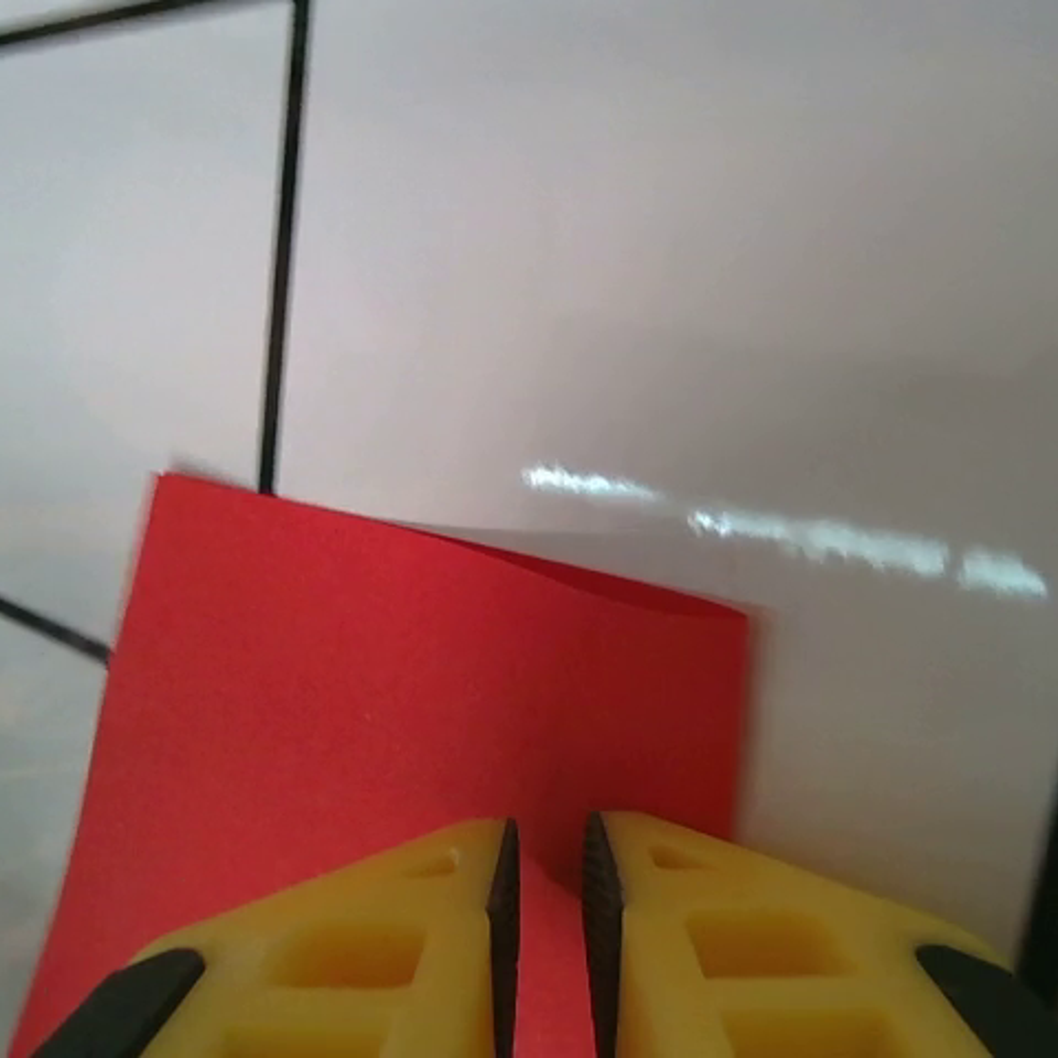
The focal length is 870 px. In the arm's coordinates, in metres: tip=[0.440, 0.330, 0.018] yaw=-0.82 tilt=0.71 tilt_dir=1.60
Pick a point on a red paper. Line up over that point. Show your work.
Red paper: pixel (408, 686)
Spot straight below the gripper: (569, 851)
Gap right in the image ≈ -0.022 m
Gap up in the image ≈ 0.016 m
Image right, in the arm's axes = (cos(yaw), sin(yaw)) = (cos(-0.82), sin(-0.82)) = (0.682, -0.731)
Image up, in the arm's axes = (-sin(yaw), cos(yaw)) = (0.731, 0.682)
Move = gap right × image right + gap up × image up = -0.022 × (0.682, -0.731) + 0.016 × (0.731, 0.682) = (-0.003, 0.027) m
Target = tip + move = (0.440, 0.330) + (-0.003, 0.027) = (0.437, 0.357) m
Distance to move = √((-0.003)² + 0.027²) = 0.027 m
Lined up before moving (within 0.02 m)? 0.027 ≥ 0.02, so no
